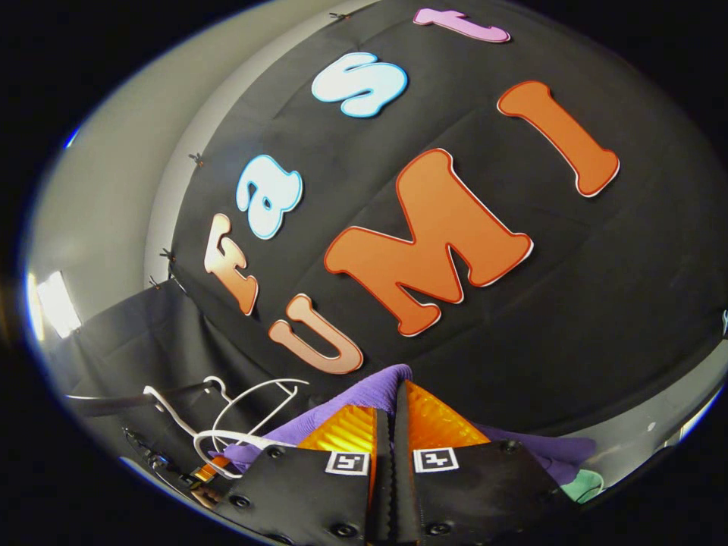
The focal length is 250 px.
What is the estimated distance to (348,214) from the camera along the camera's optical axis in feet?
1.673

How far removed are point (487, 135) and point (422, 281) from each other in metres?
0.373

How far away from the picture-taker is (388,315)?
0.548 meters

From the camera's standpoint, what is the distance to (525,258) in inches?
15.97

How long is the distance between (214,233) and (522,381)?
111.0 centimetres

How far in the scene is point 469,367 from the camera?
21.52 inches

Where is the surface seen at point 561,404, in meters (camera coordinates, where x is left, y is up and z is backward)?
(-0.677, -0.524, -0.511)

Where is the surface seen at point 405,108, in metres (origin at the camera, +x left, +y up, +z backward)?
(-0.077, 0.402, -0.402)

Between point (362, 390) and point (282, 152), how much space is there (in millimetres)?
637

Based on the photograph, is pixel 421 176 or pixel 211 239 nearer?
pixel 421 176

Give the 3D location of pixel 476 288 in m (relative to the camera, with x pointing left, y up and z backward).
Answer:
(-0.230, -0.036, -0.460)

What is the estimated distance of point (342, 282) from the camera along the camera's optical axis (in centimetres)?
56.1

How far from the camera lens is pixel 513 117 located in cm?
32.3

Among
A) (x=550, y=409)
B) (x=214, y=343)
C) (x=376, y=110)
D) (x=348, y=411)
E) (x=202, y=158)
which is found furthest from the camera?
(x=214, y=343)

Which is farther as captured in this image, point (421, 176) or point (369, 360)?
point (369, 360)

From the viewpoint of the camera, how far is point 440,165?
0.412 m

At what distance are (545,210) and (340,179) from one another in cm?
43.6

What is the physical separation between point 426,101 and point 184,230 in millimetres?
992

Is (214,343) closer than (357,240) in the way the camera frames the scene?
No

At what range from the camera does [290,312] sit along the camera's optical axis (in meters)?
0.654

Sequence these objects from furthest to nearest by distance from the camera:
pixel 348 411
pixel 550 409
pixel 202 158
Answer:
pixel 202 158 > pixel 550 409 > pixel 348 411

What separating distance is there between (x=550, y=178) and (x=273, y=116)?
717 millimetres

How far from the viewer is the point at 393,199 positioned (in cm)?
46.3
